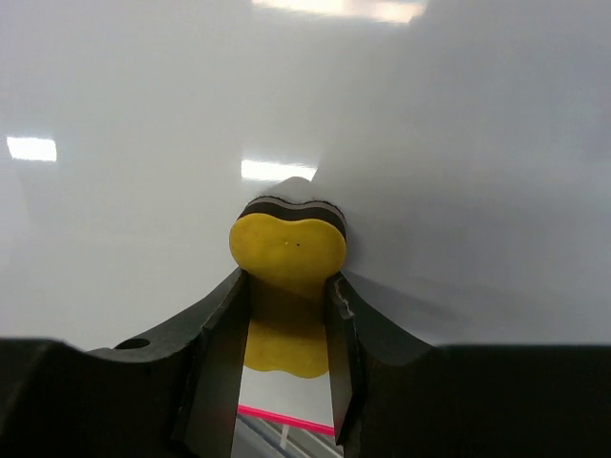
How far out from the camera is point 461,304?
16.0cm

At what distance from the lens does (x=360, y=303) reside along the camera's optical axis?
0.348 ft

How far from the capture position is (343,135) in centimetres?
13.9

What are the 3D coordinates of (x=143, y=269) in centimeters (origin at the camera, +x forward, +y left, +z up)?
(18.0, 7.8, -1.7)

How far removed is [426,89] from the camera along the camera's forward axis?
0.421ft

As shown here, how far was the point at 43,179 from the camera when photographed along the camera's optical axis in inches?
6.71

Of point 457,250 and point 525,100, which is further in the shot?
point 457,250

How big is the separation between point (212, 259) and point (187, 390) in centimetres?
10.4

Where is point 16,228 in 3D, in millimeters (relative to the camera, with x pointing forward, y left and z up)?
(183, 143, 3)

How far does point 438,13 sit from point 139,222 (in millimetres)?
145

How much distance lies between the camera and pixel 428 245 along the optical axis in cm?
15.3

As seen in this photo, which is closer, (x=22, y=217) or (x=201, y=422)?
(x=201, y=422)

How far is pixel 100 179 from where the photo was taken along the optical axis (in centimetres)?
16.6

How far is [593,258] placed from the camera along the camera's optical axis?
12.4 centimetres

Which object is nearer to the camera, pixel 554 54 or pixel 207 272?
pixel 554 54

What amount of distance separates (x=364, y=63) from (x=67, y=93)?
4.72 inches

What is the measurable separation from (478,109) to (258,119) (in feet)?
0.258

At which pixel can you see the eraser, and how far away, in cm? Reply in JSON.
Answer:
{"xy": [285, 250], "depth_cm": 12.5}
